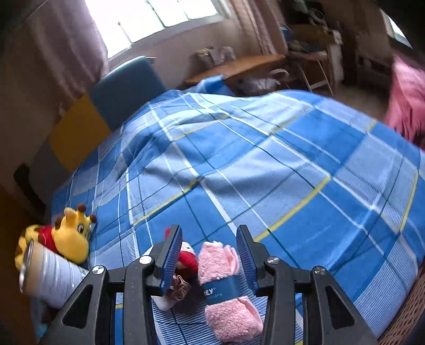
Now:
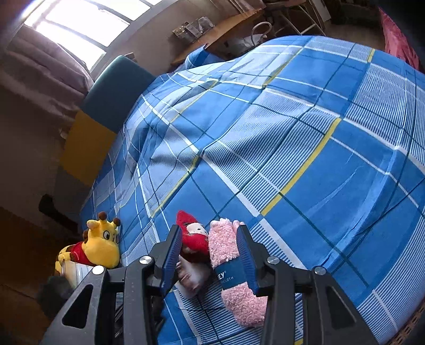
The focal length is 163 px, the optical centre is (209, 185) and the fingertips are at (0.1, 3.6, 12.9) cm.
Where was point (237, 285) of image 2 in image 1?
[224, 301]
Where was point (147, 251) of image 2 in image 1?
[122, 256]
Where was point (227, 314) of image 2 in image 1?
[204, 329]
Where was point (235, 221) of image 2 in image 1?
[227, 245]
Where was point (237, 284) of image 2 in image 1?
[225, 300]
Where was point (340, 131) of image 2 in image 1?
[328, 188]
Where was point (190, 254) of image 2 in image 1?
[177, 270]
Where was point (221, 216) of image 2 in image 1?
[212, 240]
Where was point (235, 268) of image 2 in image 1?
[225, 286]
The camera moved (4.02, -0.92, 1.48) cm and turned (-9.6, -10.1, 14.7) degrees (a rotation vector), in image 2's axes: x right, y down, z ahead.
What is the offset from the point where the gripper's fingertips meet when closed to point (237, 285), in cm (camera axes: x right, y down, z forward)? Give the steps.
Match in image 1: (224, 301)
Lens distortion: too large to triangulate
Estimated depth ≈ 12.8 cm
Right of the camera ≈ 2.6 cm
Down from the camera ≈ 9.2 cm
Offset = (right, down, depth) - fingertips = (2.6, 9.2, 12.8) - (0.1, 3.6, 12.9) = (2.5, 5.6, -0.1) cm
Between the fingers? no
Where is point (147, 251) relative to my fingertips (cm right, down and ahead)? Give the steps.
Match in image 1: (122, 256)
Lens distortion: too large to triangulate
Estimated depth ≈ 29.8 cm
Right of the camera ≈ -12.7 cm
Down from the camera ≈ 13.5 cm
Offset = (right, down, depth) - fingertips = (-12.7, 13.5, 29.8) - (0.1, 3.6, 12.9) = (-12.8, 9.9, 16.9) cm
Between the fingers? no
